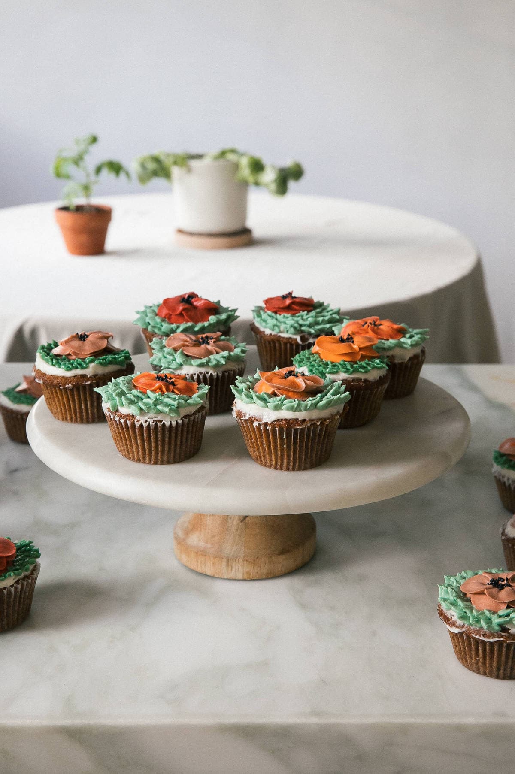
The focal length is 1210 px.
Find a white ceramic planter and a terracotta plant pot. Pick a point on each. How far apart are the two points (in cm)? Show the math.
White ceramic planter: at (209, 197), depth ~ 151.9 cm
Terracotta plant pot: at (84, 228), depth ~ 144.7 cm
Offset across the image ~ 15.4 cm
Depth offset = 151.9 - 144.7 = 7.2 cm
Total distance = sqrt(offset across the image**2 + depth offset**2) = sqrt(15.4**2 + 7.2**2) = 17.0 cm
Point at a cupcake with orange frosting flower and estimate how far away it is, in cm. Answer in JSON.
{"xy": [289, 417], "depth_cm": 82.7}
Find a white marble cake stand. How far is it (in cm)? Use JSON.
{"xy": [262, 491], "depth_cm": 78.3}
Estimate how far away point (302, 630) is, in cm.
82.3
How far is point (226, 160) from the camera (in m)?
1.487
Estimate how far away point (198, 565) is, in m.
0.883
